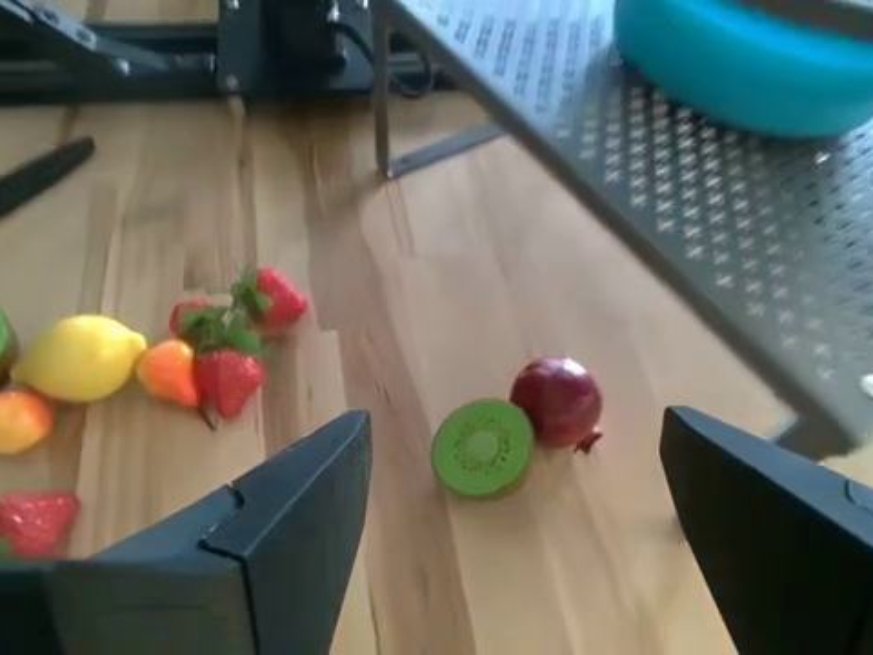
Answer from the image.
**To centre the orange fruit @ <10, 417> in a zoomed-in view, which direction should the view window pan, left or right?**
left

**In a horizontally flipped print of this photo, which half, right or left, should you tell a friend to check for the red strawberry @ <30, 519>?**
right

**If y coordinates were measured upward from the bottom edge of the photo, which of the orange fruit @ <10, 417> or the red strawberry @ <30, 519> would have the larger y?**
the orange fruit

